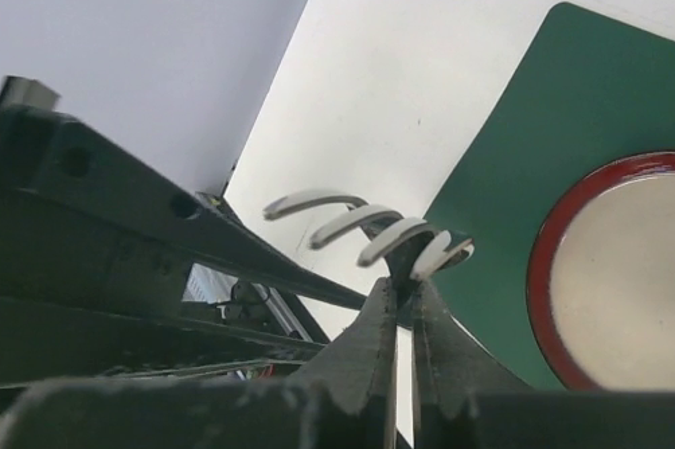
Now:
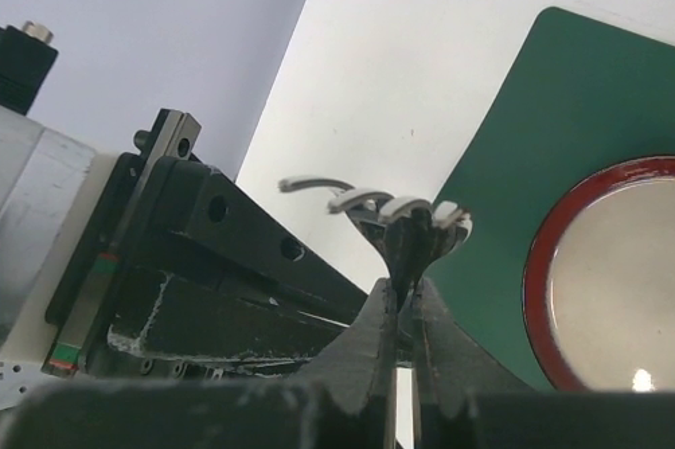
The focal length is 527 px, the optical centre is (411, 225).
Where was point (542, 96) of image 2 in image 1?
[552, 90]
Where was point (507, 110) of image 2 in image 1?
[516, 103]
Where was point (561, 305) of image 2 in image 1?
[564, 295]
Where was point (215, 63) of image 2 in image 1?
[218, 46]
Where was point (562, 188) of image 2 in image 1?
[569, 181]
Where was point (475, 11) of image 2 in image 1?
[486, 4]
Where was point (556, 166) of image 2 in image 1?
[563, 158]
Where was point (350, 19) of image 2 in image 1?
[358, 7]
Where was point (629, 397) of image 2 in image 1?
on the gripper
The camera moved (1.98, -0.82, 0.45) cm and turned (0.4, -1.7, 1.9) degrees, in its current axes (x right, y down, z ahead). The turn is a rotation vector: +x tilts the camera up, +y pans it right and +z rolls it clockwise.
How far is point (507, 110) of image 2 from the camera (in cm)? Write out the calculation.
In image 1: (516, 103)
Lens distortion: small
With the camera's turn undone = (516, 103) rotated by (-0.4, 1.7, -1.9) degrees = (528, 102)
Disparity in x = 528 − 507 = 21 px
Pixels from centre = 528 − 411 = 117 px
Depth = (focal length × move right − pixels from centre × move ahead) ÷ disparity = (527 × 1.98 − 117 × 0.45) ÷ 21 = (1043.46 − 52.65) ÷ 21 = 990.81 ÷ 21 = 47.2 cm
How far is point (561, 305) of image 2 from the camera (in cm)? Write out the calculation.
In image 1: (564, 295)
Lens distortion: small
With the camera's turn undone = (564, 295) rotated by (-0.4, 1.7, -1.9) degrees = (584, 294)
Disparity in x = 584 − 561 = 23 px
Pixels from centre = 584 − 411 = 173 px
Depth = (focal length × move right − pixels from centre × move ahead) ÷ disparity = (527 × 1.98 − 173 × 0.45) ÷ 23 = (1043.46 − 77.85) ÷ 23 = 965.61 ÷ 23 = 42.0 cm
